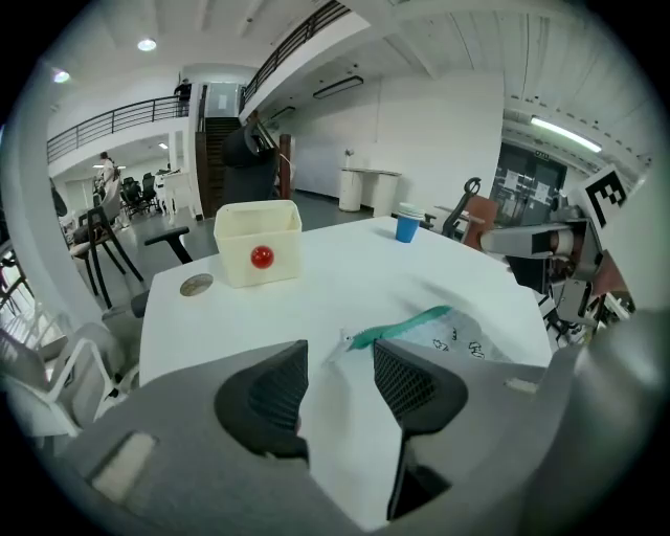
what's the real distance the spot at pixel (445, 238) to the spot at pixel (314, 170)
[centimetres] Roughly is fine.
Somewhere around 386 centimetres.

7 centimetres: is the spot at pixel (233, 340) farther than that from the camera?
yes

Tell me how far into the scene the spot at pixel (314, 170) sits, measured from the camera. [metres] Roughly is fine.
Roughly 3.53 metres.

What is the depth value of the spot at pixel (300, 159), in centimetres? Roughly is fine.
About 372 centimetres.

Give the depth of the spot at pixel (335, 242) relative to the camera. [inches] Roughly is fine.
It's about 16 inches away.

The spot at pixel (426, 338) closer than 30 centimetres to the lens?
yes

